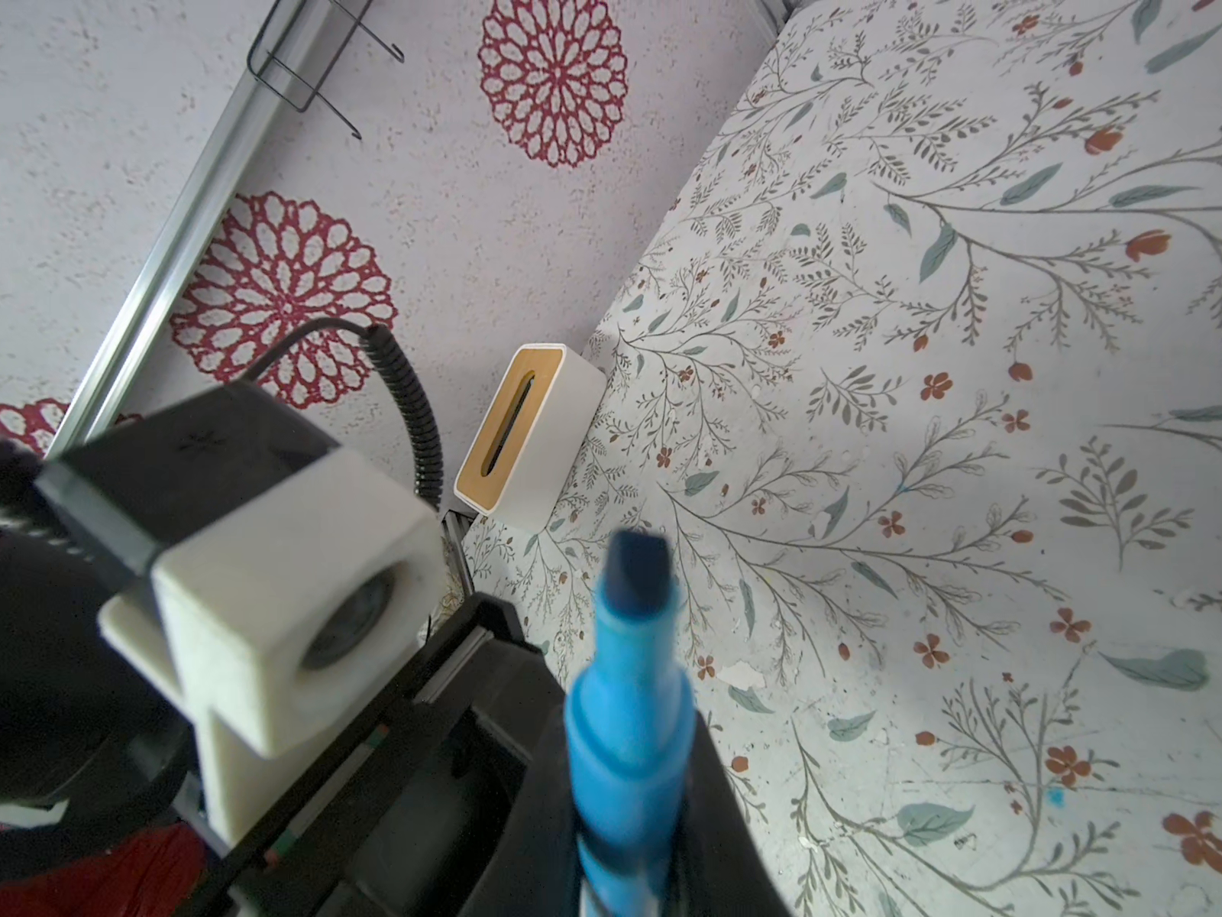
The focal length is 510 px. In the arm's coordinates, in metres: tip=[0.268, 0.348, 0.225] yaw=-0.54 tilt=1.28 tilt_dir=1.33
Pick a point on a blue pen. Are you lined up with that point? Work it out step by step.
Blue pen: at (634, 715)
Going straight down, the gripper lands at: (975, 817)
Gap right in the image ≈ 0.031 m (measured in the arm's xy plane; from this camera angle, the point appears left of the landing spot)
Gap up in the image ≈ -0.006 m (measured in the arm's xy plane; from this camera angle, the point appears above the landing spot)
Image right, in the arm's axes = (cos(yaw), sin(yaw)) = (cos(-0.54), sin(-0.54)) = (0.858, -0.514)
Image up, in the arm's axes = (-sin(yaw), cos(yaw)) = (0.514, 0.858)
Move = gap right · image right + gap up · image up = 0.031 · (0.858, -0.514) + (-0.006) · (0.514, 0.858) = (0.024, -0.021) m
Goal = tip + move = (0.268, 0.348) + (0.024, -0.021) = (0.292, 0.327) m
Length of the move = √(0.024² + (-0.021)²) = 0.032 m
Lined up (within 0.02 m)? 0.032 ≥ 0.02, so no
